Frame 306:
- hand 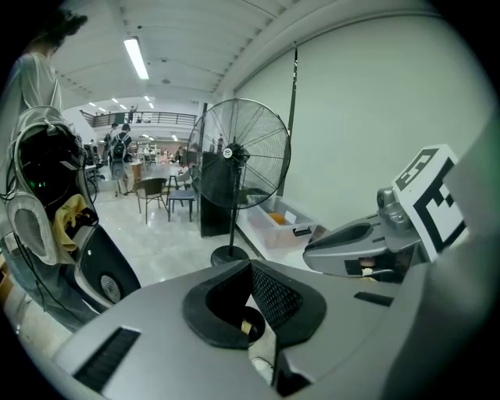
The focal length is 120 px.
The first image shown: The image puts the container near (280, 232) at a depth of 0.748 m.
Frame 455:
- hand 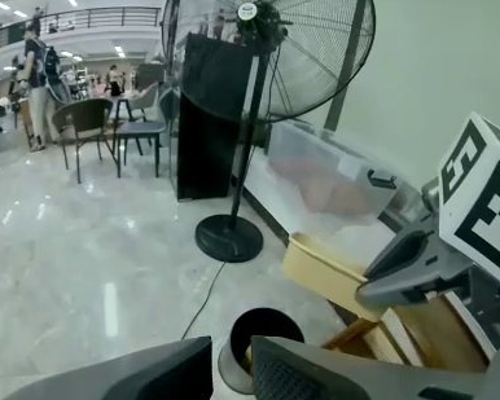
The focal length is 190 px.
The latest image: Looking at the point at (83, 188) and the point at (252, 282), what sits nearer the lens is the point at (252, 282).
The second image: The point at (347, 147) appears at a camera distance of 1.071 m.
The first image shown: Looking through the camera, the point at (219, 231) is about 1.549 m away.
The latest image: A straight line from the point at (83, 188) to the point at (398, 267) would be 1.859 m long.
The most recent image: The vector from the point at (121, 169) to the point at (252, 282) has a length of 1.600 m.
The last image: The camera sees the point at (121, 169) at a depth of 1.649 m.
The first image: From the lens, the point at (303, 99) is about 0.863 m away.
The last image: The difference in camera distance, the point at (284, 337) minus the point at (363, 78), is -0.397 m.
